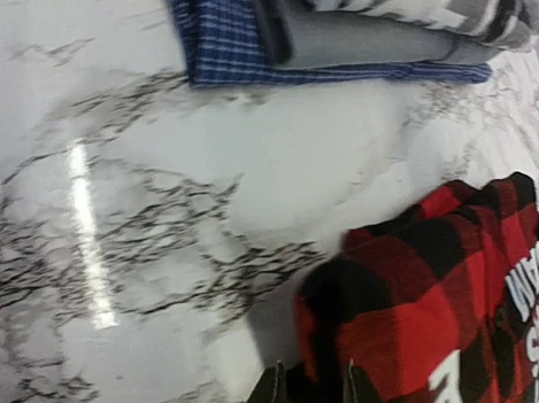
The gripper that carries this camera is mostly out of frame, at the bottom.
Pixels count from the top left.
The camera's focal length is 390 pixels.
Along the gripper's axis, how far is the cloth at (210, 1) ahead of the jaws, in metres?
0.105 metres
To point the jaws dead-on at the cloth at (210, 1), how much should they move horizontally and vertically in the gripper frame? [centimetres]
4.4 centimetres to the left and 9.5 centimetres up
